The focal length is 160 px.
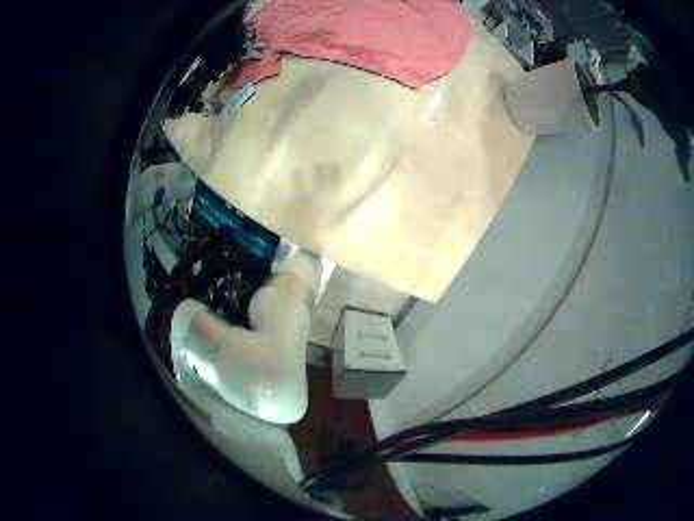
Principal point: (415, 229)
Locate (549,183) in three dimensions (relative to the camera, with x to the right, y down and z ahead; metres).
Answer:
(0.707, -0.244, 0.692)

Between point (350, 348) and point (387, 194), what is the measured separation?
99.3 cm

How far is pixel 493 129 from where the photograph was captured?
1.120ft

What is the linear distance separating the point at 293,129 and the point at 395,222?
0.889 feet

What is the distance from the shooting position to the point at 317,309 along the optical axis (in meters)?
1.094

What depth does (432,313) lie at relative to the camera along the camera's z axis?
0.982m

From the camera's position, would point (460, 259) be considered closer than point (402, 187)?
No

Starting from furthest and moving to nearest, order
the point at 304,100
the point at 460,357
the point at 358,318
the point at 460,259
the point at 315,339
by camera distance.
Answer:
the point at 315,339 > the point at 358,318 > the point at 460,357 > the point at 460,259 > the point at 304,100

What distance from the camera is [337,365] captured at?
0.775 meters

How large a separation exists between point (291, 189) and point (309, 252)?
0.426ft

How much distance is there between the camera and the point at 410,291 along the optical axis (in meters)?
0.398

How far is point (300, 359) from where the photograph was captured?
0.122 metres

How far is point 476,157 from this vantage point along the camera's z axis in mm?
349

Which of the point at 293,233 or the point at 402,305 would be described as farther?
the point at 402,305

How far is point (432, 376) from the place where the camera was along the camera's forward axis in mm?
738

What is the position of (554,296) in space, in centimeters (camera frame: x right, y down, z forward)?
(56.4, 27.4, 50.8)

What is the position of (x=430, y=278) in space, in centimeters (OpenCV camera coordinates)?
(3.5, 12.7, 40.5)

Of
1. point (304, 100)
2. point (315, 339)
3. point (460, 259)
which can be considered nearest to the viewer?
point (304, 100)

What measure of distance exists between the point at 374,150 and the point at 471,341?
2.948 ft

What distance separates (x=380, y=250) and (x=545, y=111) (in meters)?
0.488

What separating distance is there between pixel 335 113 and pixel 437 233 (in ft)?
1.059

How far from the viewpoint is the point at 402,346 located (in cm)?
104.0
